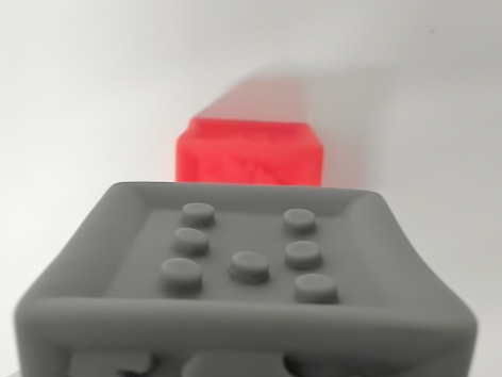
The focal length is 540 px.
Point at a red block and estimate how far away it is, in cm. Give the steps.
Pixel: (218, 150)
Edges: (176, 149), (322, 154)
Size in pixels = √((322 - 176)² + (154 - 149)²) = 146 px
Real size ≈ 5.2 cm
Distance from the camera = focal length · real size / size in pixels = 540 · 5.2 / 146 = 19.2 cm
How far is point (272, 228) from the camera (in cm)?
9.6
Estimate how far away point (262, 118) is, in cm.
24.0
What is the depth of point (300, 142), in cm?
20.2
